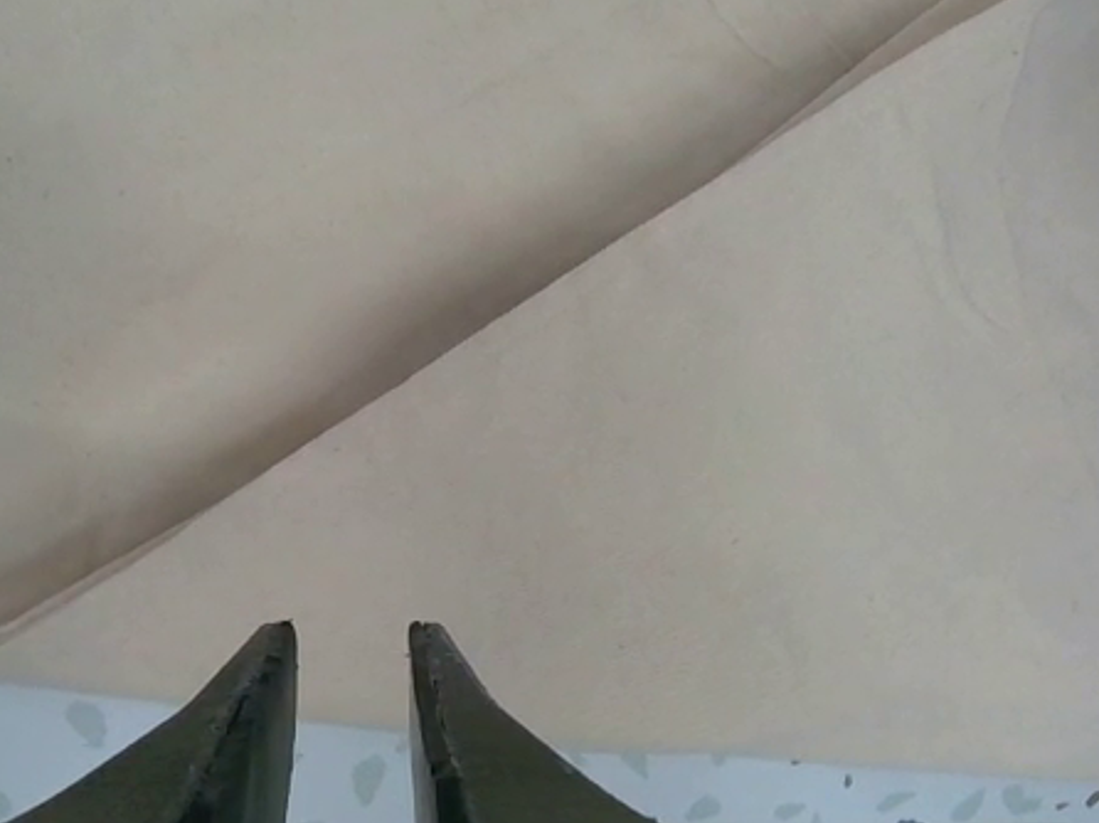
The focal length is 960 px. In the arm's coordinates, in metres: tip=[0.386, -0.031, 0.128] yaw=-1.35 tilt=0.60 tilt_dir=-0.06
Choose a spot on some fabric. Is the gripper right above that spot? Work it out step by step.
Fabric: pixel (28, 208)
Going straight down, the gripper lands at: (293, 458)
Gap right in the picture: about -0.060 m
Gap up in the picture: about 0.064 m
Picture right, in the arm's axes = (cos(yaw), sin(yaw)) = (cos(-1.35), sin(-1.35)) = (0.219, -0.976)
Picture up, in the arm's axes = (-sin(yaw), cos(yaw)) = (0.976, 0.219)
Move = gap right * picture right + gap up * picture up = -0.060 * (0.219, -0.976) + 0.064 * (0.976, 0.219) = (0.049, 0.073) m
Goal = tip + move = (0.386, -0.031) + (0.049, 0.073) = (0.435, 0.042) m
Length of the move = sqrt(0.049^2 + 0.073^2) = 0.088 m
Lined up (within 0.02 m)? 0.088 >= 0.02, so no
